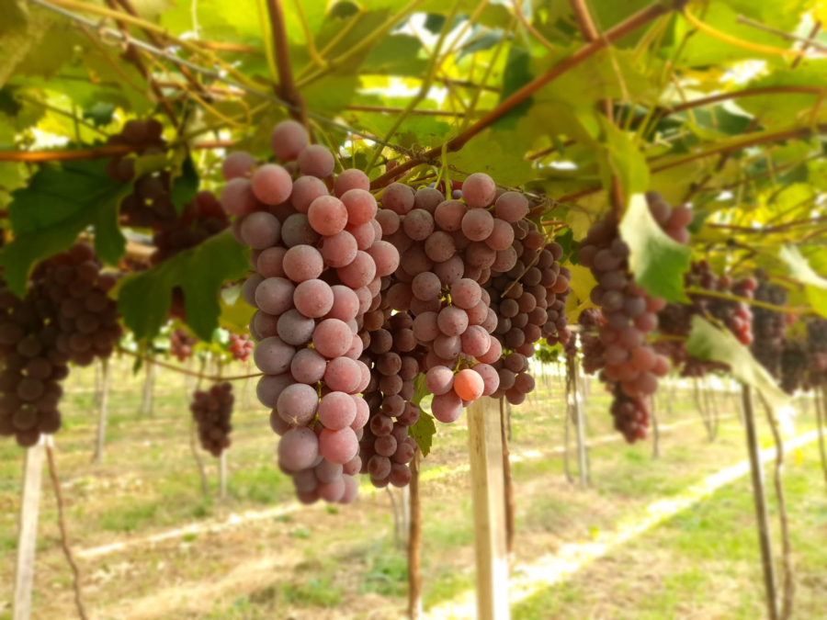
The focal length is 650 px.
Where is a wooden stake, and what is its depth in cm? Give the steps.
Location: (103, 411)
Edges: (98, 462), (107, 359)
Apparent span = √((107 − 98)² + (462 − 359)²) = 103 px
Actual span ≈ 65.5 cm
Depth = focal length × actual span ÷ apparent span = 650 × 65.5 ÷ 103 = 413.3 cm
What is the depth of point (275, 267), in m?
0.38
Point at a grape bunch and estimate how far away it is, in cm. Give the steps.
Location: (310, 303)
Edges: (290, 121), (332, 501)
Apparent span = √((332 − 290)² + (501 − 121)²) = 382 px
Actual span ≈ 22.4 cm
Depth = focal length × actual span ÷ apparent span = 650 × 22.4 ÷ 382 = 38.1 cm
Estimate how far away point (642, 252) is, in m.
0.46
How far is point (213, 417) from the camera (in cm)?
218.6
